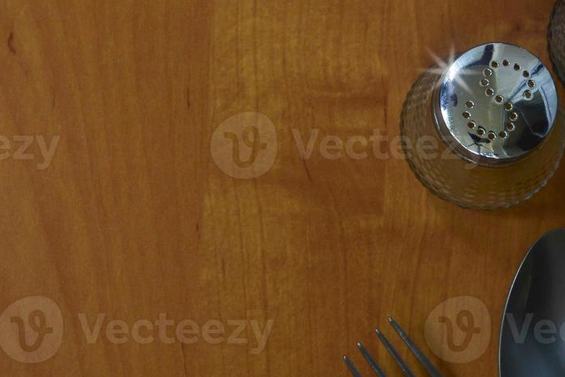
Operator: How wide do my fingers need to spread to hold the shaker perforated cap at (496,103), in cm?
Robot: Just about 3.2 cm.
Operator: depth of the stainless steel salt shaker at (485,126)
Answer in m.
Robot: Somewhere near 0.366 m.
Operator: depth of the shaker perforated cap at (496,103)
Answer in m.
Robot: Maybe 0.367 m.
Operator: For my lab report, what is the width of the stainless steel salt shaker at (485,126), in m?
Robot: Somewhere near 0.043 m.
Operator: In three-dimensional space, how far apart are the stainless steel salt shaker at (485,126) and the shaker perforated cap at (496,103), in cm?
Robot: Roughly 0.7 cm.
